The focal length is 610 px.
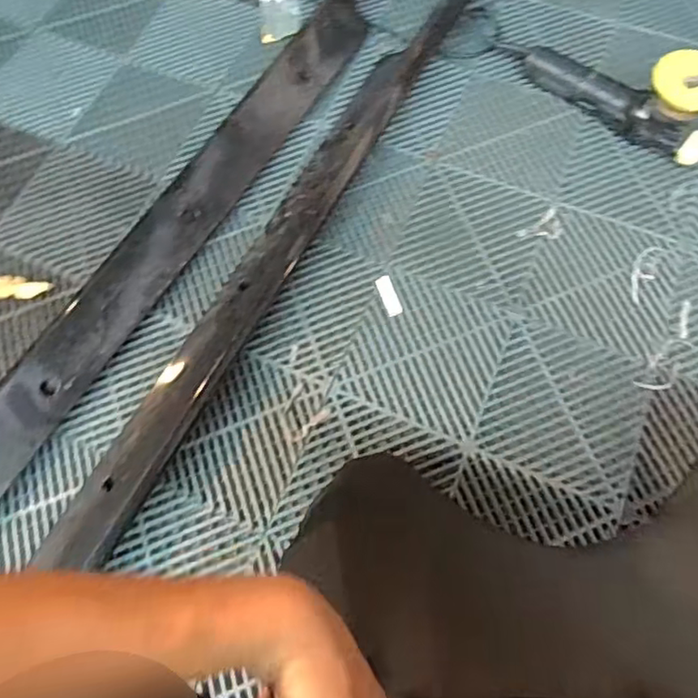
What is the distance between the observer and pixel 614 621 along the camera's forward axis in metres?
0.514

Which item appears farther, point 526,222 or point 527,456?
point 526,222

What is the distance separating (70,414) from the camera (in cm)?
85.7

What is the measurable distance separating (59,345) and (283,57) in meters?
0.566

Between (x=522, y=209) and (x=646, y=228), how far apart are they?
0.183m

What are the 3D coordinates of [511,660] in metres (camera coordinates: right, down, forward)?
(0.129, 0.237, 0.526)

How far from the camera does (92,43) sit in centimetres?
105.3

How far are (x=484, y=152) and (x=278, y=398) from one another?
0.498m

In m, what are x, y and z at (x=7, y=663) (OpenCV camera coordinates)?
(-0.137, 0.123, 0.275)

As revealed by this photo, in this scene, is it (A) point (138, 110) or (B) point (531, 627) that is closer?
(B) point (531, 627)

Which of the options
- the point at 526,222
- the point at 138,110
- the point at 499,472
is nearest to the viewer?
the point at 499,472

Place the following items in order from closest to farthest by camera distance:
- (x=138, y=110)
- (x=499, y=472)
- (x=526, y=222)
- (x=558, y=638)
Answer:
(x=558, y=638)
(x=499, y=472)
(x=526, y=222)
(x=138, y=110)

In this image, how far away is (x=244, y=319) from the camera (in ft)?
2.699

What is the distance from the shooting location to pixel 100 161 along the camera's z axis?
0.983 meters

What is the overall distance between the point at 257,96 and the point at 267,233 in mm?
238

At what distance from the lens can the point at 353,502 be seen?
2.176 feet

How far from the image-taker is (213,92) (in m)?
0.994

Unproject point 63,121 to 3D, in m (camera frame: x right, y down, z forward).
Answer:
(-0.485, -0.395, 1.008)

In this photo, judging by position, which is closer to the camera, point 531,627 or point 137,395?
point 531,627

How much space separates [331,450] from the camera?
84.1cm

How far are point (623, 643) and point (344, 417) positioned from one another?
0.425 meters

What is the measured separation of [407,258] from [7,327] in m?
0.589

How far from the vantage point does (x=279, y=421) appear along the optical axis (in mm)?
844
